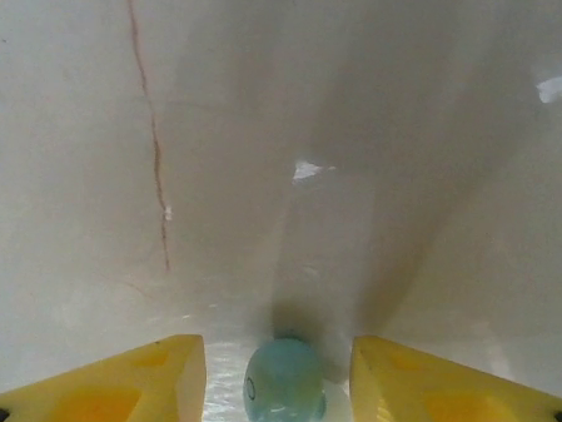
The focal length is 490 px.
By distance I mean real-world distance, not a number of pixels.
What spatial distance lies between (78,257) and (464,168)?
7.1cm

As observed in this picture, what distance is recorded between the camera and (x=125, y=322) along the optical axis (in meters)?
0.105

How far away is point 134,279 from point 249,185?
34 millimetres

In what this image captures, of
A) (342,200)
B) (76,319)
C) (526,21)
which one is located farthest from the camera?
(76,319)

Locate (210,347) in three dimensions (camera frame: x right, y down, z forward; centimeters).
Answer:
(-1.5, 2.9, 10.6)

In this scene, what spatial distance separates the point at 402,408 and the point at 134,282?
0.055 metres

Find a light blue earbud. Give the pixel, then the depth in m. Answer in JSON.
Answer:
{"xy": [286, 387], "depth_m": 0.091}

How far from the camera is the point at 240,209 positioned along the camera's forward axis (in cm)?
8.0

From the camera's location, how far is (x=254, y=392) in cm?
9.3

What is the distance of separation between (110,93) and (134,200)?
2.0 cm

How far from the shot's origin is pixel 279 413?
0.301ft

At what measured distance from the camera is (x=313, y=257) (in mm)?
85

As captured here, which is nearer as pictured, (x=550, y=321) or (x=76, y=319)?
(x=550, y=321)

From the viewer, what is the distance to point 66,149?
0.078 meters

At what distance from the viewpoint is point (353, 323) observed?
0.094 metres

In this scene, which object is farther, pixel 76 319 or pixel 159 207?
pixel 76 319

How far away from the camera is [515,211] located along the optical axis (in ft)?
0.240

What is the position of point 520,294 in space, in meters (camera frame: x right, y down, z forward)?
(0.040, 0.014, 0.084)
